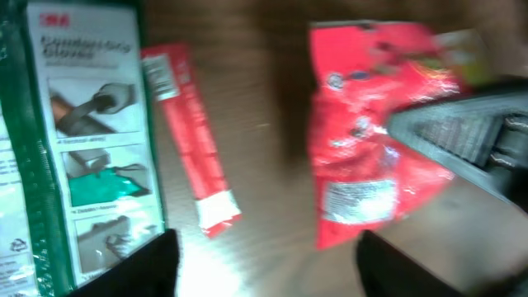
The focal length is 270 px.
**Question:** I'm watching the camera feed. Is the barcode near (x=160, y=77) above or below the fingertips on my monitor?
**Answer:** In the picture, the barcode near (x=160, y=77) is above the fingertips.

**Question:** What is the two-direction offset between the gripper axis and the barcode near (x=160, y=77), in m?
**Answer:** To line the gripper up with the barcode near (x=160, y=77) in its own frame, it should move 0.078 metres to the left and 0.033 metres up.

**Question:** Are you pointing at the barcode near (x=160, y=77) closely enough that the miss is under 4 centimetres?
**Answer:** No

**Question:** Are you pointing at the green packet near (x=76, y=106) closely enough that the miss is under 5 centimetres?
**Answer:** No

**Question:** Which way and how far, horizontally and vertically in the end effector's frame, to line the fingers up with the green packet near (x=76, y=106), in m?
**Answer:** It's 0.123 metres to the left and 0.021 metres up in the gripper's frame.

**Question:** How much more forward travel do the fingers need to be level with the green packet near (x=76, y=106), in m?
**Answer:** Roughly 0.096 metres ahead of the tips.

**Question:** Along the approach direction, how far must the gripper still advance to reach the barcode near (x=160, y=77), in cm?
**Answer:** Roughly 13.2 centimetres ahead of the tips.

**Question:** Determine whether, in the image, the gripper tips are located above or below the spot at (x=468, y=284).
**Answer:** In the image, the gripper tips are above the spot at (x=468, y=284).

